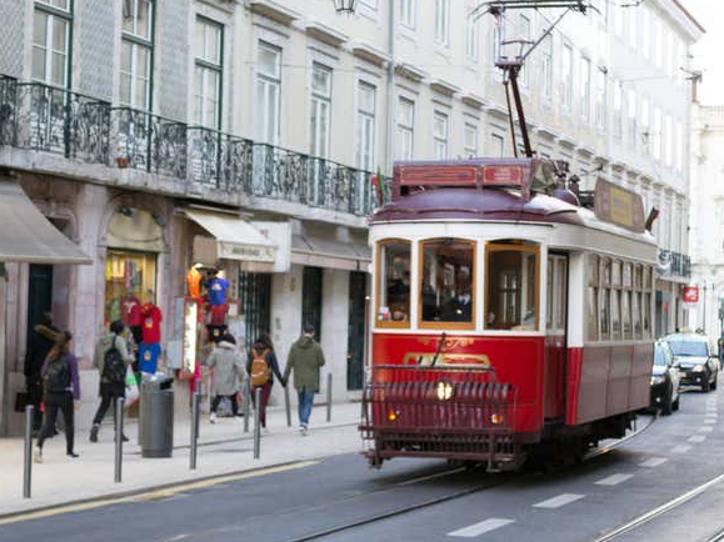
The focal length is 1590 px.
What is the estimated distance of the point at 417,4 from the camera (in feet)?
126

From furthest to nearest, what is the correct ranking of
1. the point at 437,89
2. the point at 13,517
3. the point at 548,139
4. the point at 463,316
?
1. the point at 548,139
2. the point at 437,89
3. the point at 463,316
4. the point at 13,517

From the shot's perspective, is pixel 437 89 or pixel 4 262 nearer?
pixel 4 262

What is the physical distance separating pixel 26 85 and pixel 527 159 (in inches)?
327

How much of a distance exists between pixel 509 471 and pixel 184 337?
10059 millimetres

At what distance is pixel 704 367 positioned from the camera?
4391cm

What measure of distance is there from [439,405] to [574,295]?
2361mm

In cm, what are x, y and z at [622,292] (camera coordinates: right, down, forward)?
(325, 27, 1993)

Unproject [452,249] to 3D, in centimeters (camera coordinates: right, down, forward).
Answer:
(95, -23, 1689)

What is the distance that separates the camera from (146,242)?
26.1m

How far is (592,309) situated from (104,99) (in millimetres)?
9843

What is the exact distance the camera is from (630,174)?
204ft

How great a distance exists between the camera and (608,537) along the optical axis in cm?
1292

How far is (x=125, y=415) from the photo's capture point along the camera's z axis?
84.0 ft

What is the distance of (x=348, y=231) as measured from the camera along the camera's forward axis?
34.7 metres

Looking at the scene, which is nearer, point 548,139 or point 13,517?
point 13,517

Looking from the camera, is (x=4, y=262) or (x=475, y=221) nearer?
(x=475, y=221)

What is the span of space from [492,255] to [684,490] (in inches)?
129

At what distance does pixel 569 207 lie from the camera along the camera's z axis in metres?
17.5

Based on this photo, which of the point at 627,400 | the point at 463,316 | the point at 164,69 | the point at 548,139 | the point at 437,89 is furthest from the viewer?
the point at 548,139

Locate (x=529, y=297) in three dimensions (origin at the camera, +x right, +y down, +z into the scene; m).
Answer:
(1.77, 0.28, 16.88)

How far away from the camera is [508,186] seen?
56.7 ft

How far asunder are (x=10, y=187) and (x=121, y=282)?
4255 mm
